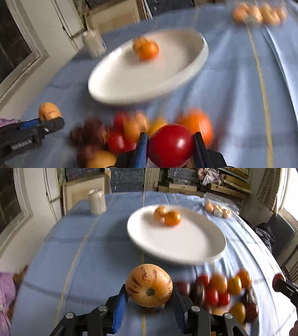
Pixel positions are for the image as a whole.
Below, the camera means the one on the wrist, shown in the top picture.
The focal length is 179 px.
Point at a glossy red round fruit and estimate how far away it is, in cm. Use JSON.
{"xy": [171, 147], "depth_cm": 10.3}
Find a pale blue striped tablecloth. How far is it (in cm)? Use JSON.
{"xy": [288, 106], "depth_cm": 20.2}
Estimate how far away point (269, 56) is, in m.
0.291
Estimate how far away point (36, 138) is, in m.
0.157
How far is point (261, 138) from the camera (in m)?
0.186
